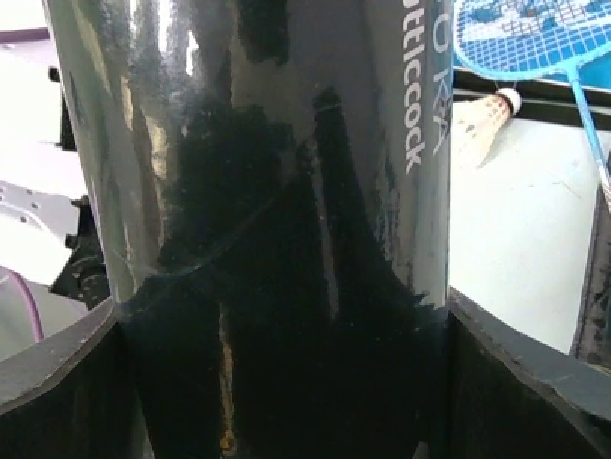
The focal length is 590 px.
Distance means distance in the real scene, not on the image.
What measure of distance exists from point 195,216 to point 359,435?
4.9cm

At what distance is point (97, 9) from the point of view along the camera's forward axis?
0.083 meters

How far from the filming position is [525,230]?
0.466 meters

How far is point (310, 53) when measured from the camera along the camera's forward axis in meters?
0.082

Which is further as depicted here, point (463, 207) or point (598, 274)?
point (463, 207)

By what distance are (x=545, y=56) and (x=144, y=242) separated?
52.9 cm

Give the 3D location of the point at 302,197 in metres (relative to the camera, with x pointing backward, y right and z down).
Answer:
(-0.089, 0.000, -0.005)

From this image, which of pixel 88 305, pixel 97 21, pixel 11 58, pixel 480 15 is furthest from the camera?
pixel 480 15

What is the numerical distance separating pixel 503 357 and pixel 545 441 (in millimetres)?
21

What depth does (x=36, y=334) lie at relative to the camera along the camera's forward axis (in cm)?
68.3

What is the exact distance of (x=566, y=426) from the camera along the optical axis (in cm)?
6.8

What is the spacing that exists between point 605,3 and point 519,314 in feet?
1.079

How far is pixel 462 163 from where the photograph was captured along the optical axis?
0.534 m

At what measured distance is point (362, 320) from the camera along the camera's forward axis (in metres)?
0.097

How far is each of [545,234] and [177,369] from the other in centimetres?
41.0

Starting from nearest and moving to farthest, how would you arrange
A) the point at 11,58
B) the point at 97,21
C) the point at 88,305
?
the point at 97,21 → the point at 11,58 → the point at 88,305

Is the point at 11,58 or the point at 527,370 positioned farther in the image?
the point at 11,58

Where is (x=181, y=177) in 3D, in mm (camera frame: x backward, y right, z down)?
(-88, -18, -8)

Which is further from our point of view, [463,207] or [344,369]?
[463,207]

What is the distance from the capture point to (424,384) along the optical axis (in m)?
0.109

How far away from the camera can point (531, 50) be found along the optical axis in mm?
554

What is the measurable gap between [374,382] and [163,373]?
0.122 feet

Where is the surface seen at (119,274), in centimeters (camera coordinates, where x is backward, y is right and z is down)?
(-10.3, -3.3, 0.8)
